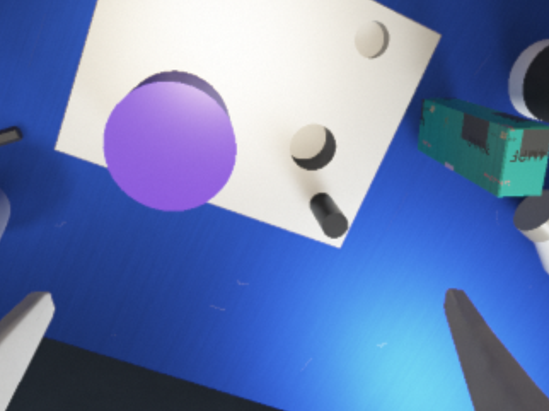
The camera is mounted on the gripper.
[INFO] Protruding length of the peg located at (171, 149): 50 millimeters
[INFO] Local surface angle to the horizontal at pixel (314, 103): 0°
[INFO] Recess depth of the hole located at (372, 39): 8 millimeters
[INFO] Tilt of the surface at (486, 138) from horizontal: 90°
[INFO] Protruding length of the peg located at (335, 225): 31 millimeters
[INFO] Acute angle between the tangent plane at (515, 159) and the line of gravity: 90°
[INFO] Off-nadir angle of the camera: 20°
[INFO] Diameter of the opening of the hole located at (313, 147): 23 millimeters
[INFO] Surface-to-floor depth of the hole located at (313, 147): 25 millimeters
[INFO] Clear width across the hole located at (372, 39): 17 millimeters
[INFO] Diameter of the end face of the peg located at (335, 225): 13 millimeters
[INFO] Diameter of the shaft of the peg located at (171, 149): 49 millimeters
